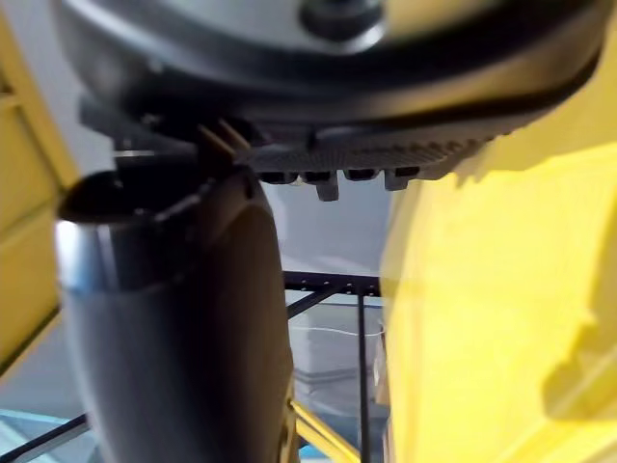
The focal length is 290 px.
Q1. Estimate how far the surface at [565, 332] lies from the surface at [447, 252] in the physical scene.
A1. 15.7 centimetres

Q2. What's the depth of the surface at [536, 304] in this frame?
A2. 15.2 centimetres

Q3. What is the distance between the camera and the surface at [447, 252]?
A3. 28.4 centimetres

